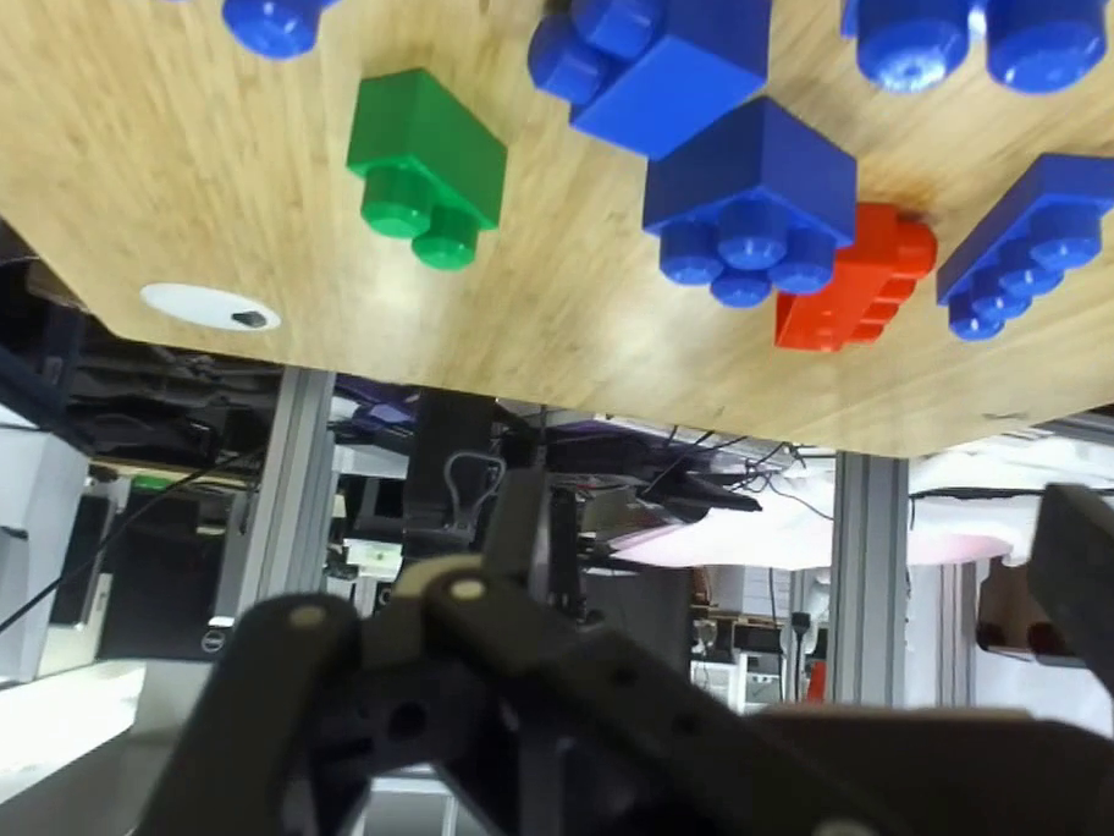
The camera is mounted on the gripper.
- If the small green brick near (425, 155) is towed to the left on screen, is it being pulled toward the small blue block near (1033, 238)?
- no
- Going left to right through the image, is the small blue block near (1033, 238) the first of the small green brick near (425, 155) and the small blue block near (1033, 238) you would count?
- no
